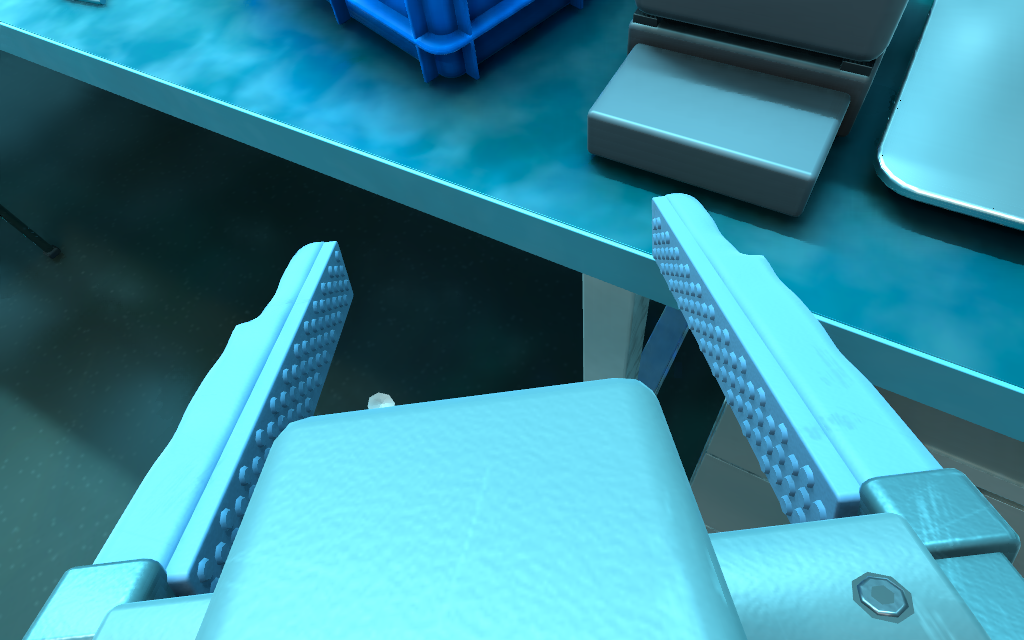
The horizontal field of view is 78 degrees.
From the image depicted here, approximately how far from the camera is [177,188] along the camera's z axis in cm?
142.4

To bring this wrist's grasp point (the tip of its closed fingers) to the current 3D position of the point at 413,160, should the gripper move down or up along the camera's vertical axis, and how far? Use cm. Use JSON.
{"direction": "up", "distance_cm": 6.0}

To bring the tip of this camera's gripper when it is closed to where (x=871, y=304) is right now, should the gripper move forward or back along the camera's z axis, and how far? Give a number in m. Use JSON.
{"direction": "forward", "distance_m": 0.080}

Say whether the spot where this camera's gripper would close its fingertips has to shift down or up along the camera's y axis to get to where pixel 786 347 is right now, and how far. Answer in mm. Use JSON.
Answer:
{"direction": "down", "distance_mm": 24}

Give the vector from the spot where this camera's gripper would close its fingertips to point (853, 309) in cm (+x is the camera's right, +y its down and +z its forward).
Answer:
(13.7, 1.5, 8.0)

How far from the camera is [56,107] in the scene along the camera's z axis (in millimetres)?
1631

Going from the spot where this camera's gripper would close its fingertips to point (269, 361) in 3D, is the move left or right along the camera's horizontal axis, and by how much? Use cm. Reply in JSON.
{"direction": "left", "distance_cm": 4.2}

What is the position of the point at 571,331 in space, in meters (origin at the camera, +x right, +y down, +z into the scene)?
(0.106, 0.020, 1.125)

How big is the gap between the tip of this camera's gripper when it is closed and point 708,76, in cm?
17.5

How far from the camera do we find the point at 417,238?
127.6 centimetres

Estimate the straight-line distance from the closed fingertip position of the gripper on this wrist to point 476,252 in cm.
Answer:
108.2

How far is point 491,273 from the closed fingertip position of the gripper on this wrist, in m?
1.05

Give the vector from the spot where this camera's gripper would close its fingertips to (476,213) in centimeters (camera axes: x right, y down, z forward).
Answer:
(-1.4, -3.3, 14.4)

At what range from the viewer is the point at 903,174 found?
0.845ft

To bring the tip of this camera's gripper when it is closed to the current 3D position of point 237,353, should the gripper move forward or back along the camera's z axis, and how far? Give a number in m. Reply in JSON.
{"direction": "back", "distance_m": 0.045}

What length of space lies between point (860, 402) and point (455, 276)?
1141mm

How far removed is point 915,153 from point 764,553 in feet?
0.87

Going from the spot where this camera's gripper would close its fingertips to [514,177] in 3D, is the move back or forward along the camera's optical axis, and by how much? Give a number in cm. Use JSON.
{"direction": "forward", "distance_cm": 13.6}

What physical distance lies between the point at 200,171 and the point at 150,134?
8.54 inches

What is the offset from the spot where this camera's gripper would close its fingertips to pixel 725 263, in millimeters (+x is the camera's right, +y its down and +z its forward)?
(46, 8, -41)
